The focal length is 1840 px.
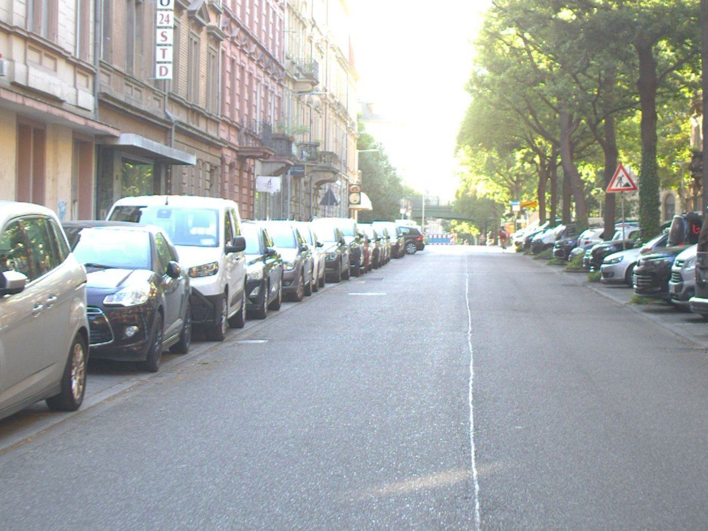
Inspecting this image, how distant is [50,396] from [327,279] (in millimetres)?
23472

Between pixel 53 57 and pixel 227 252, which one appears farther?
pixel 53 57

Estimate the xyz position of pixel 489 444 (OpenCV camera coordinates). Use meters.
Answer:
(0.95, 1.24, 12.88)

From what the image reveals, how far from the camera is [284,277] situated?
28269 millimetres

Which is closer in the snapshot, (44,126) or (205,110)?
(44,126)

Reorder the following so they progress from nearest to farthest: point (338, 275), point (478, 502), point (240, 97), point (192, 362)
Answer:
point (478, 502), point (192, 362), point (338, 275), point (240, 97)

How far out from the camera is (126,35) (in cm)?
4326

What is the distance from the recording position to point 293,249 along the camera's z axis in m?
34.3

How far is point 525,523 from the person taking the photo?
9.57 m

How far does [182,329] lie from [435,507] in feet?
30.5

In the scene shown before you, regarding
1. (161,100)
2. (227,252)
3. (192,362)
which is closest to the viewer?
(192,362)

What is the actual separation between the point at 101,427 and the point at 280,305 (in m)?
14.5

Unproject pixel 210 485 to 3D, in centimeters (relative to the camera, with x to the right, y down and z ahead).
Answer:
(-84, 128, 1083)

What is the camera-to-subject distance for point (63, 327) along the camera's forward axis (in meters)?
13.3

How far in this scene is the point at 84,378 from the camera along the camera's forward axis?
14.2m

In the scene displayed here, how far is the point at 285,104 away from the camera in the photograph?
78.0 meters

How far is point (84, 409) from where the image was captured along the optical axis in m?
14.3

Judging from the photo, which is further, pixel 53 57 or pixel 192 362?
pixel 53 57

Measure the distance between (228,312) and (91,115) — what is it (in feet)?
48.8

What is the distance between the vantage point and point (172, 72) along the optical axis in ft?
159

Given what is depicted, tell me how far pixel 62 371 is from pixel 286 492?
3465 millimetres

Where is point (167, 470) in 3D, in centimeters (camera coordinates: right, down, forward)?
(-116, 126, 1140)

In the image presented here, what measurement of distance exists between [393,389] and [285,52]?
6161cm
